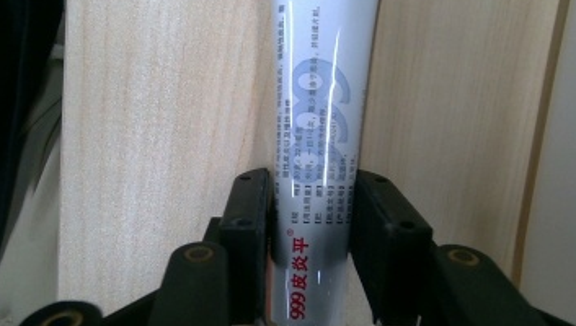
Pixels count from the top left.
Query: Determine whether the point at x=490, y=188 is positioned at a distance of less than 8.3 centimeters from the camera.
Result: no
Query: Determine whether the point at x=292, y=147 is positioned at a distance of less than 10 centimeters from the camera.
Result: yes
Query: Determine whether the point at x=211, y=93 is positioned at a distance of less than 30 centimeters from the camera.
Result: yes
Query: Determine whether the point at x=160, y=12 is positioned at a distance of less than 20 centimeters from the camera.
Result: yes
